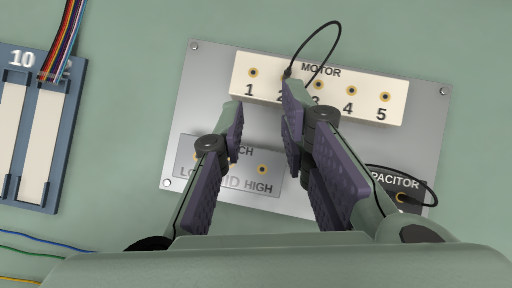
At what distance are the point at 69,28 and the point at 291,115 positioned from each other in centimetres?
33.1

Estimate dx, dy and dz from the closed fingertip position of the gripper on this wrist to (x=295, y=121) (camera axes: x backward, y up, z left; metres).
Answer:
(0.034, -0.003, -0.015)

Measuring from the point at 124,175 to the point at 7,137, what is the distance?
15.6cm

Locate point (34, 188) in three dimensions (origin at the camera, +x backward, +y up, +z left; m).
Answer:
(-0.252, -0.056, 0.281)

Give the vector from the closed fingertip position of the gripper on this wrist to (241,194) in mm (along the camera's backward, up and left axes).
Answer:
(-117, -76, 22)

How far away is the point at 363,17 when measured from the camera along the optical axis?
0.815 feet

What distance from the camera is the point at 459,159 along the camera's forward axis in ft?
0.794

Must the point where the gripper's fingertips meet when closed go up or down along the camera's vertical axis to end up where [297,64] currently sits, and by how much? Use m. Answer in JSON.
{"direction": "up", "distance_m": 0.073}

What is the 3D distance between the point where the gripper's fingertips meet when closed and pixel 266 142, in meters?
0.118

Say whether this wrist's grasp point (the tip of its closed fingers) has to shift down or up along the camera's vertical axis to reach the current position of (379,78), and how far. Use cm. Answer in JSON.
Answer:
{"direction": "up", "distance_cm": 5.6}

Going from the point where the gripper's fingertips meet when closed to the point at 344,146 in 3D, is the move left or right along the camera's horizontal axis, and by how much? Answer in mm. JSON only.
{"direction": "right", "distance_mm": 26}

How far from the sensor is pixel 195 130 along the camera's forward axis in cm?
25.0

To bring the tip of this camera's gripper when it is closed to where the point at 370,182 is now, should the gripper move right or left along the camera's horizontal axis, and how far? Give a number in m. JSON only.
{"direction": "right", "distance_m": 0.027}

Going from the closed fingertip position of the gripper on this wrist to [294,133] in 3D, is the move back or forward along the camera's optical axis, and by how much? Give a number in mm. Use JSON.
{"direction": "back", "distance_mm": 30}

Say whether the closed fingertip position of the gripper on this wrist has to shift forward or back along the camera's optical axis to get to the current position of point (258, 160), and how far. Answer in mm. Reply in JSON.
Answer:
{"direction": "forward", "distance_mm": 87}

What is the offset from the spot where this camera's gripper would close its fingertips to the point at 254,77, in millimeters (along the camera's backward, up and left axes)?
(-88, 59, 6)

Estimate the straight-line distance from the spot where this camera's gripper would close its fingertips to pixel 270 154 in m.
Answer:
0.091

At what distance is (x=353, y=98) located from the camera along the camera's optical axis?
214 millimetres

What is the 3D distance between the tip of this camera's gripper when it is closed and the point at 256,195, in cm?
14.0

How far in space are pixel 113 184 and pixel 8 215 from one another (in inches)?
5.77
